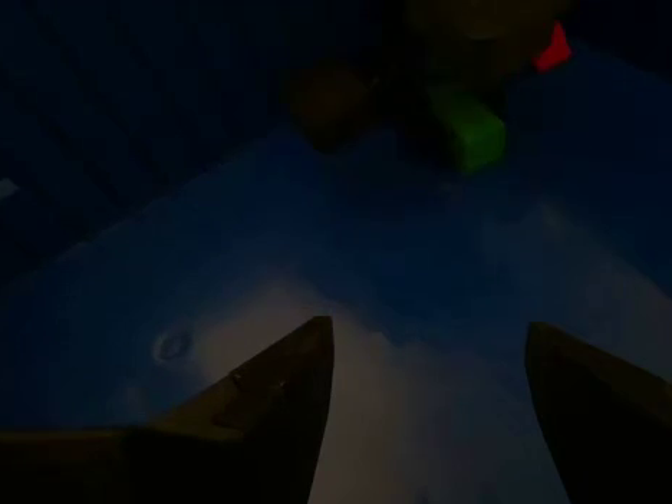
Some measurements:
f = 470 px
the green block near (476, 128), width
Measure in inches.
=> Somewhere near 1.2 in.
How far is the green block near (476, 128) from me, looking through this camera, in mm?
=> That's 294 mm.
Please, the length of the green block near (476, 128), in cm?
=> I'd say 5.5 cm.
